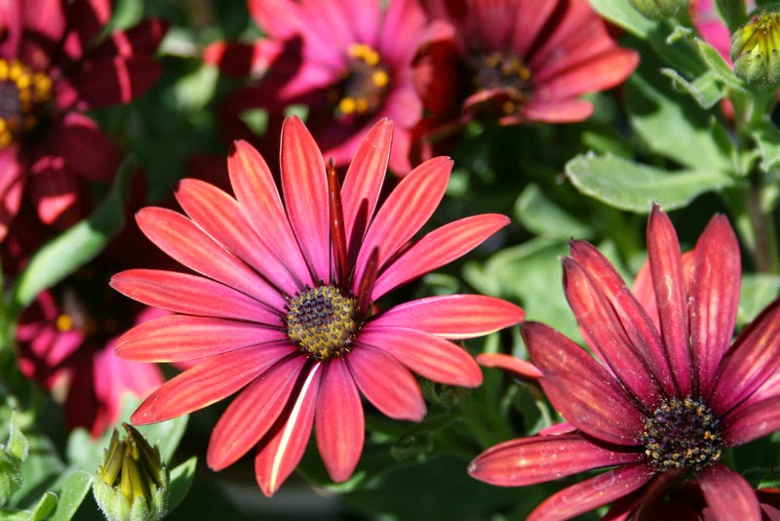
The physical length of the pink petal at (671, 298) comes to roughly 0.027m.
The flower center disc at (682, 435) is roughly 0.011m across.
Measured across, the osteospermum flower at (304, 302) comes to 0.062m.
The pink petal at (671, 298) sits 0.201m from the camera.
